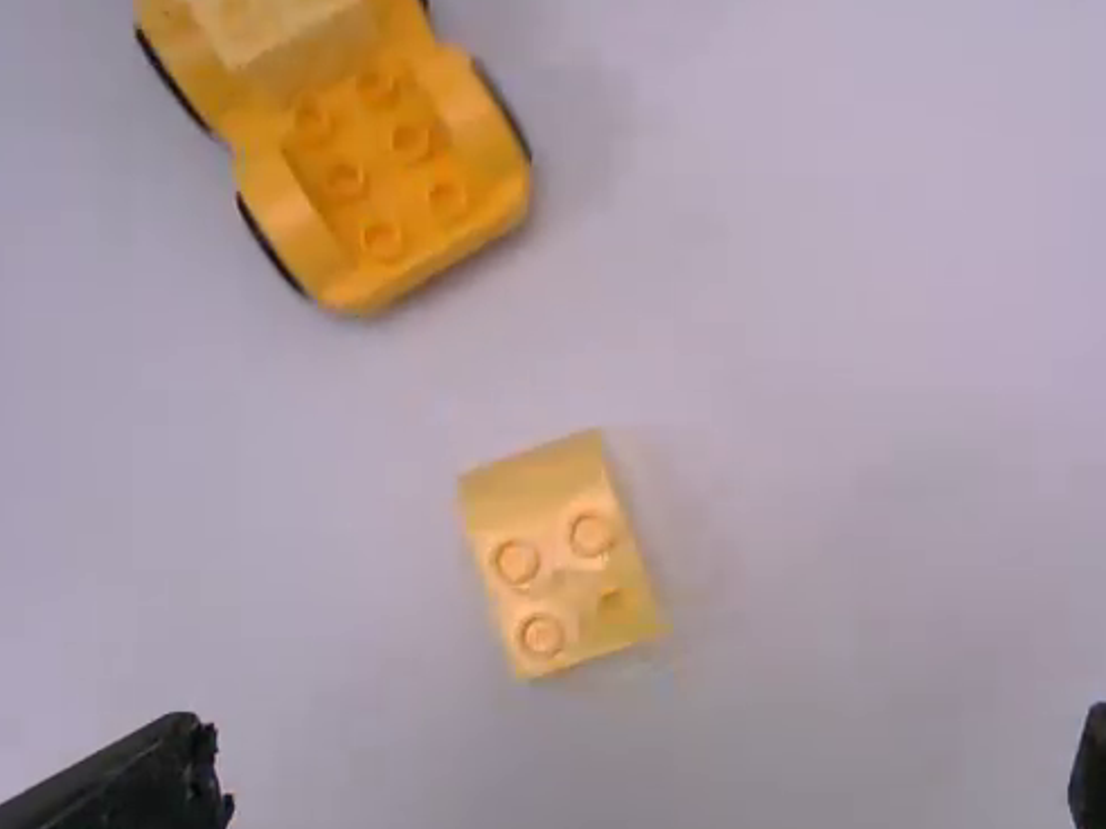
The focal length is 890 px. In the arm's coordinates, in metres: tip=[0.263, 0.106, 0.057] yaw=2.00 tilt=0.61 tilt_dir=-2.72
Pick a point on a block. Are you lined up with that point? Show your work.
Block: pixel (564, 555)
Going straight down, the gripper lands at: (644, 668)
Offset right in the image ≈ -0.016 m
Offset up in the image ≈ 0.024 m
Image right, in the arm's axes = (cos(yaw), sin(yaw)) = (cos(2.00), sin(2.00)) = (-0.416, 0.909)
Image up, in the arm's axes = (-sin(yaw), cos(yaw)) = (-0.909, -0.416)
Move = offset right × image right + offset up × image up = -0.016 × (-0.416, 0.909) + 0.024 × (-0.909, -0.416) = (-0.015, -0.025) m
Target = tip + move = (0.263, 0.106) + (-0.015, -0.025) = (0.248, 0.081) m
Length of the move = √((-0.015)² + (-0.025)²) = 0.029 m
Lined up (within 0.02 m)? 0.029 ≥ 0.02, so no
